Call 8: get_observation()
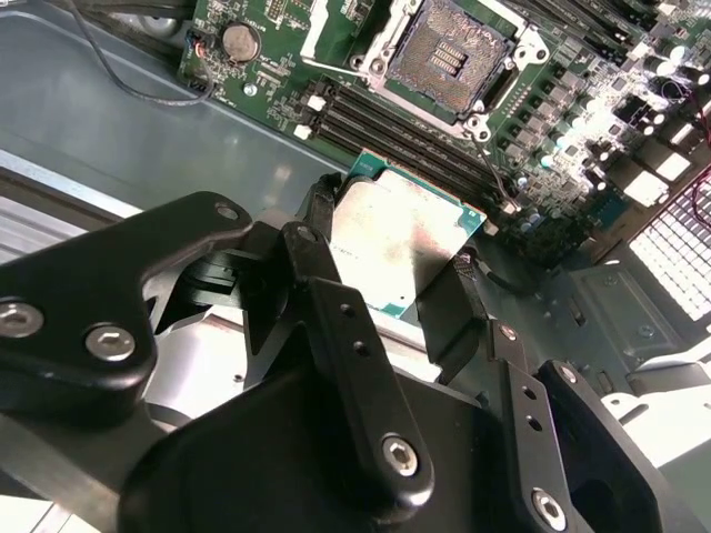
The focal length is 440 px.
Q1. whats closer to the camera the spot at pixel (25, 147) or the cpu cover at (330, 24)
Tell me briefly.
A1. That would be the spot at pixel (25, 147).

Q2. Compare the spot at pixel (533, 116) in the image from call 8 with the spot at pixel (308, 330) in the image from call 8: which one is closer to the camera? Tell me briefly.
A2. The spot at pixel (308, 330) in the image from call 8 is nearer the lens.

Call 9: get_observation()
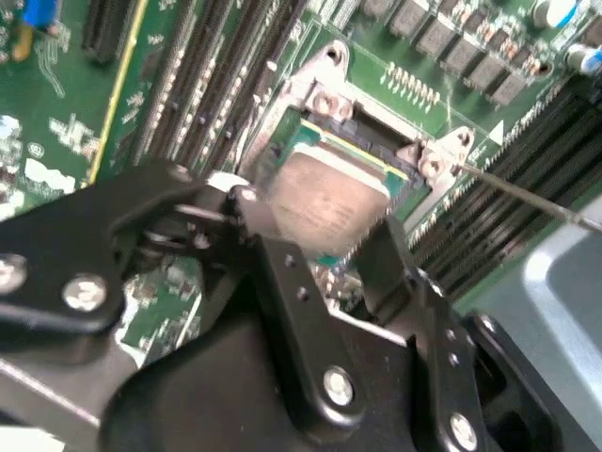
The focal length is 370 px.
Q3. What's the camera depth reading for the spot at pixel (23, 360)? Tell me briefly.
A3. It's roughly 55 millimeters from the lens.

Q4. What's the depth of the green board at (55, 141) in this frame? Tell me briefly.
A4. It's 142 millimeters away.

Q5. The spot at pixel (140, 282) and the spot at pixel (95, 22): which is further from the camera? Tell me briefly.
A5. My answer is the spot at pixel (140, 282).

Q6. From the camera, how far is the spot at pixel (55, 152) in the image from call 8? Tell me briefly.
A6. 174 millimeters, roughly.

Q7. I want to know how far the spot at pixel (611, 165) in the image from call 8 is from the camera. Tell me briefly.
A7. 296 millimeters.

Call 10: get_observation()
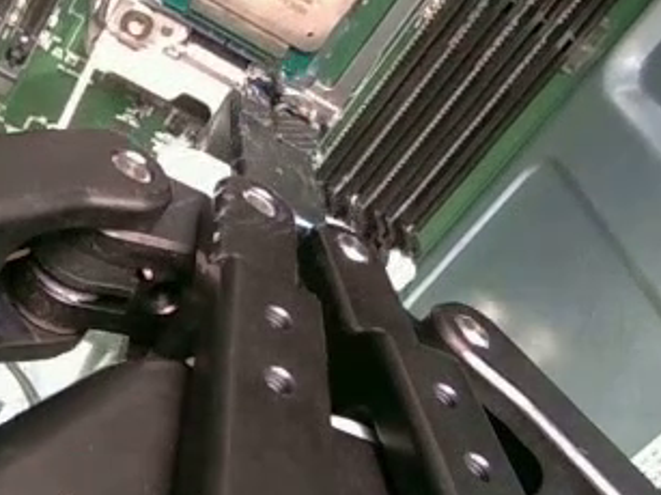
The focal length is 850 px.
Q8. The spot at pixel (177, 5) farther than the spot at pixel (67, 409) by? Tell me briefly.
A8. It's 138 millimeters farther away.

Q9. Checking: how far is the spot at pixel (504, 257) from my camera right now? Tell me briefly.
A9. Looks like 245 millimeters.

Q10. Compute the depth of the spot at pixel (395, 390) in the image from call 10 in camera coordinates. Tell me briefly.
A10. It's 98 millimeters away.

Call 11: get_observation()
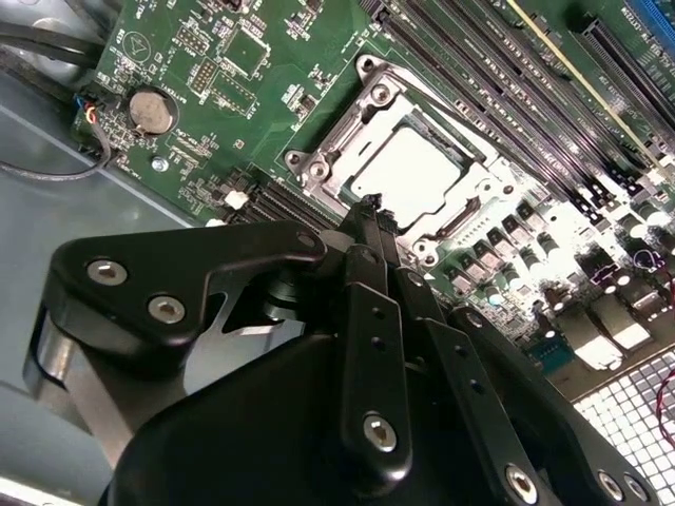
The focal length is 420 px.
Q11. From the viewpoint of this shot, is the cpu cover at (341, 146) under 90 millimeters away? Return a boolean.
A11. False

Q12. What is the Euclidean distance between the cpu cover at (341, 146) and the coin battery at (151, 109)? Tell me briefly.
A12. Somewhere around 90 millimeters.

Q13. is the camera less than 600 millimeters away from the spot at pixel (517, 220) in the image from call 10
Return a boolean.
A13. True

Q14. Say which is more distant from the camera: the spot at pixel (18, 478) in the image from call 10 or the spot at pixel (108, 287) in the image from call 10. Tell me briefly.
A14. The more distant is the spot at pixel (108, 287) in the image from call 10.

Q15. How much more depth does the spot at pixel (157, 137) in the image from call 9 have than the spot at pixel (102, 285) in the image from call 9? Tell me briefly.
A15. About 74 millimeters further away.

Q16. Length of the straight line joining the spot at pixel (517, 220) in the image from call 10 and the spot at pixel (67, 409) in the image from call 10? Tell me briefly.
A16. They're about 189 millimeters apart.

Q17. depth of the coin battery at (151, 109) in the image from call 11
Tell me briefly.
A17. It's about 192 millimeters away.

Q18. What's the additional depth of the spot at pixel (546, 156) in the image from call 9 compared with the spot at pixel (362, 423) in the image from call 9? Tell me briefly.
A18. About 70 millimeters further away.

